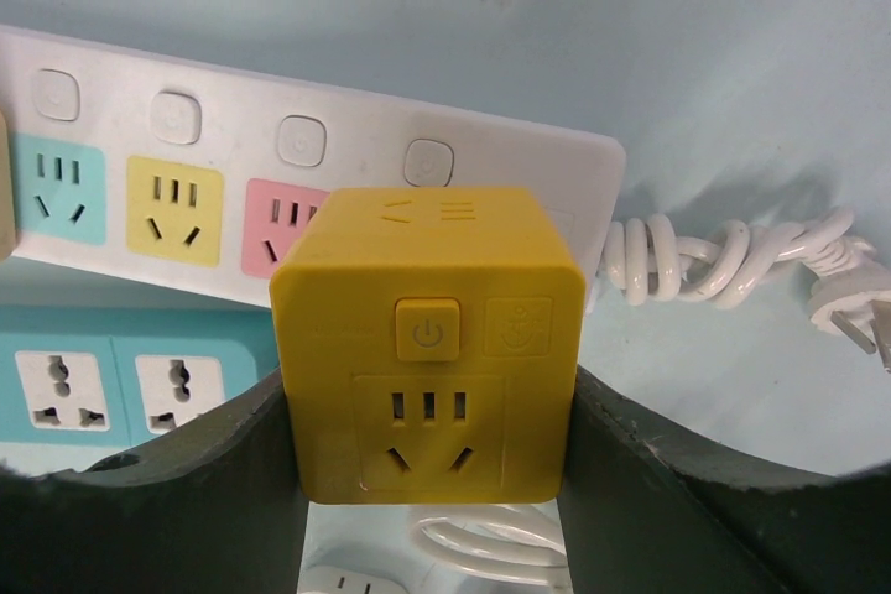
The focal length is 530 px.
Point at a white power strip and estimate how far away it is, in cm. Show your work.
Pixel: (129, 116)
Endpoints: (226, 297), (267, 76)
Apparent span = sqrt((267 - 226)**2 + (297 - 76)**2) = 225 px
Physical span ~ 7.6 cm
Depth = focal length * physical span / apparent span = 530 * 7.6 / 225 = 17.9 cm
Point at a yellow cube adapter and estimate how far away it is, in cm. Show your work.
Pixel: (427, 287)
Endpoints: (279, 345), (577, 345)
Apparent span = 577 - 279 = 298 px
Physical span ~ 5.6 cm
Depth = focal length * physical span / apparent span = 530 * 5.6 / 298 = 10.0 cm
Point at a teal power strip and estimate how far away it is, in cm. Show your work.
Pixel: (77, 376)
Endpoints: (89, 444), (92, 308)
Apparent span = sqrt((92 - 89)**2 + (444 - 308)**2) = 136 px
Physical span ~ 5.5 cm
Depth = focal length * physical span / apparent span = 530 * 5.5 / 136 = 21.4 cm
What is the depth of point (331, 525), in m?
0.25
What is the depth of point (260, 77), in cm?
16.7
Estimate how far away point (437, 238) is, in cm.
10.8
